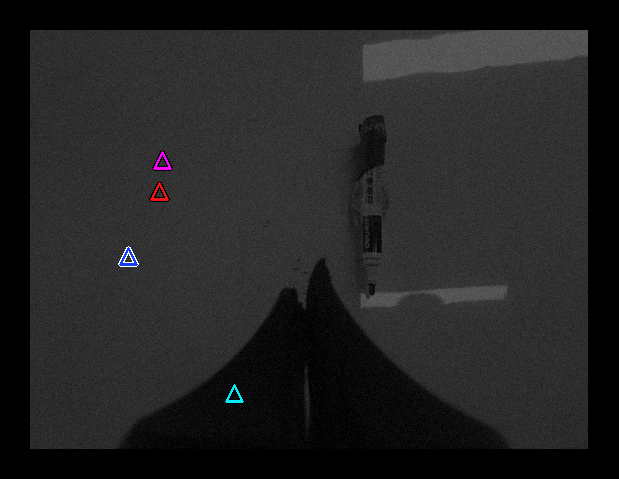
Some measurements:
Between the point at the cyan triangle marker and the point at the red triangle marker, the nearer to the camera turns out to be the point at the cyan triangle marker.
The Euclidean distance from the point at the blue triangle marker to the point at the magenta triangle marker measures 8.5 centimetres.
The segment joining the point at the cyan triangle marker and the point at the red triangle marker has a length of 31.5 centimetres.
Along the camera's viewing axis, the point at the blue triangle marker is 34.6 centimetres out.
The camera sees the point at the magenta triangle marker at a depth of 36.5 centimetres.
